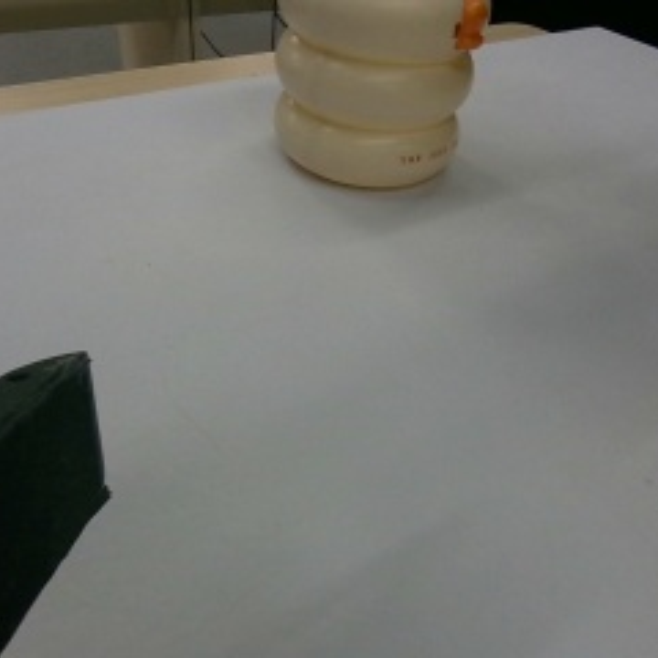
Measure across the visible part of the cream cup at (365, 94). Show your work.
Real size ≈ 9.6 cm
Edge pixels: (281, 94), (467, 94)
Size in pixels = 467 - 281 = 186 px
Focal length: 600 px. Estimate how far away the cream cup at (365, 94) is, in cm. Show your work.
Distance from the camera = focal length * real size / size in pixels = 600 * 9.6 / 186 = 31.0 cm
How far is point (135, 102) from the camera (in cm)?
37.4
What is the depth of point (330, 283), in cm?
26.1
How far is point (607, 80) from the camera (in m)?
0.49
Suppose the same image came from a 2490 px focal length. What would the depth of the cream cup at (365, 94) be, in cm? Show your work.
Distance from the camera = focal length * real size / size in pixels = 2490 * 9.6 / 186 = 128.5 cm
